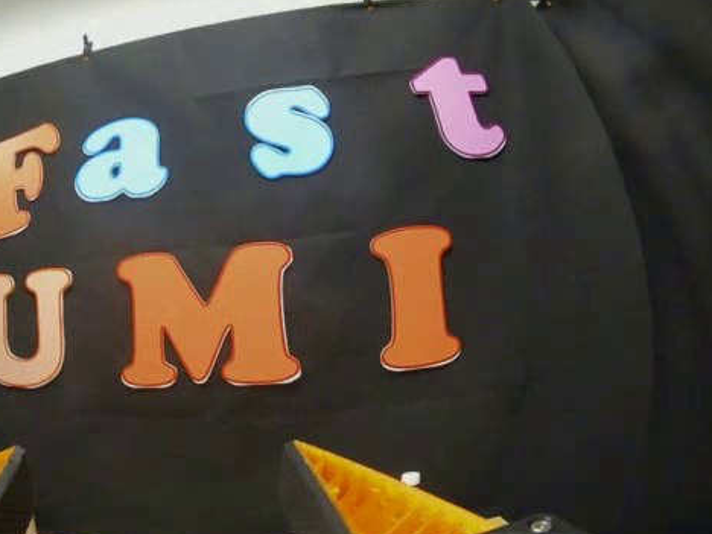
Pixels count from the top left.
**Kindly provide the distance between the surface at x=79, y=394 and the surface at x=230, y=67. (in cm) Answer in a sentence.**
It's about 86.4 centimetres.

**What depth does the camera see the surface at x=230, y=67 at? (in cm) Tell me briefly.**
Looks like 99.8 centimetres.

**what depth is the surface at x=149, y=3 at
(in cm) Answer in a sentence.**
I'd estimate 132.9 centimetres.

